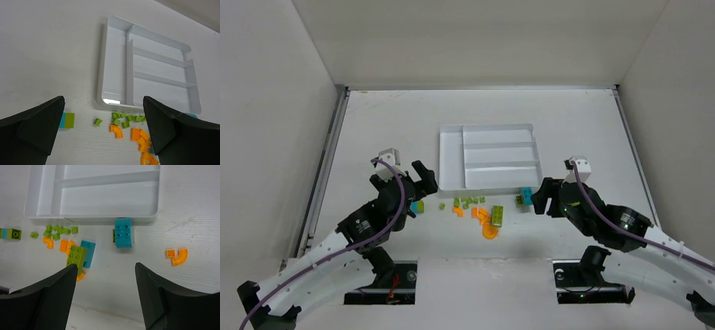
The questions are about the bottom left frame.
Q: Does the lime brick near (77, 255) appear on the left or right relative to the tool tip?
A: left
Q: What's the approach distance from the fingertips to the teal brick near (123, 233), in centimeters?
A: 11.2 centimeters
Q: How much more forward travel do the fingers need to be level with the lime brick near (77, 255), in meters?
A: 0.093 meters
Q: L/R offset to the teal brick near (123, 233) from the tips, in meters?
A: right: 0.032 meters
